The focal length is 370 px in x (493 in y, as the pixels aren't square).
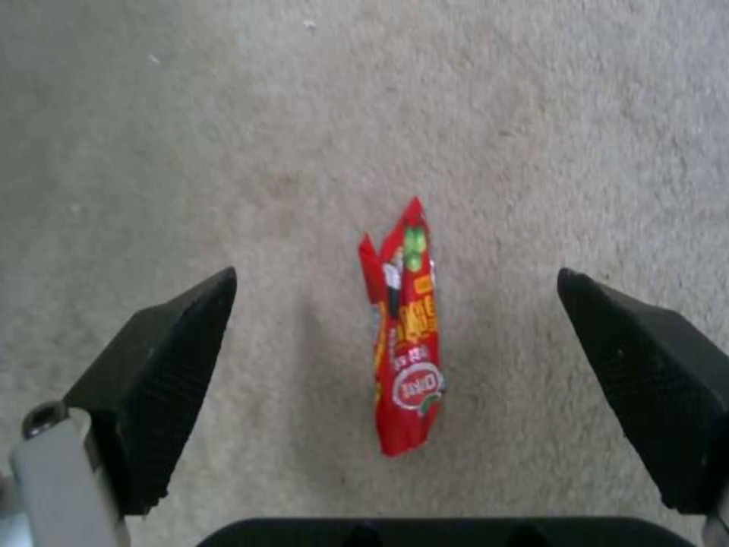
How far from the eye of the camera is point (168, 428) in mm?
85

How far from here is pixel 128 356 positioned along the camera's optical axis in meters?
0.080

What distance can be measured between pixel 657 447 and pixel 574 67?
0.420 feet

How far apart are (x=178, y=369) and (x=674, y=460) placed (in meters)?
0.113

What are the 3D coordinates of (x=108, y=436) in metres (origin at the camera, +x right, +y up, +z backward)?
(-0.049, -0.023, -0.069)

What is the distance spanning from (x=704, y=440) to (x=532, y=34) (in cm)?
14.0

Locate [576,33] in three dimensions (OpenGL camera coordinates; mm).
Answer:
(94, 81, -162)

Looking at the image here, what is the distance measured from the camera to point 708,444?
0.236 ft

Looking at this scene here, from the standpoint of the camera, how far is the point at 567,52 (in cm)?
16.2

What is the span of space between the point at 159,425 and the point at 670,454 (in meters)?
0.112

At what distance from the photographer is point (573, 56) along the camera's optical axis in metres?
0.161

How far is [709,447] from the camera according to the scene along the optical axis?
7.2 cm

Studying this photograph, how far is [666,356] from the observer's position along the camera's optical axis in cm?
8.0

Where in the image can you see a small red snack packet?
[404, 335]

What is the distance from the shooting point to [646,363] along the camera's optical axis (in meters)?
0.085
